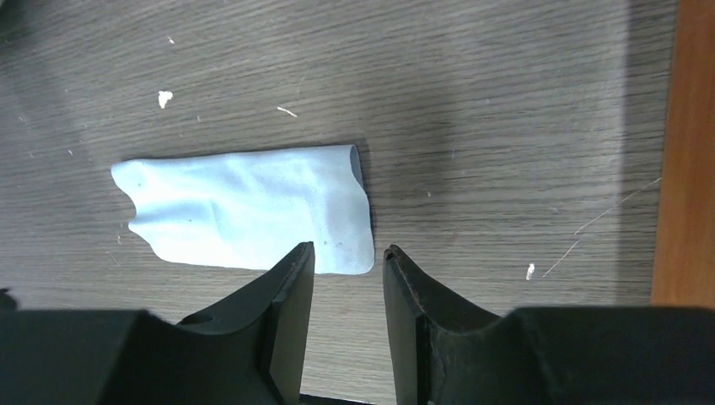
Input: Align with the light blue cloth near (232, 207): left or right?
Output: The light blue cloth? left.
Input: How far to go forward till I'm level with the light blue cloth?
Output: 36 millimetres forward.
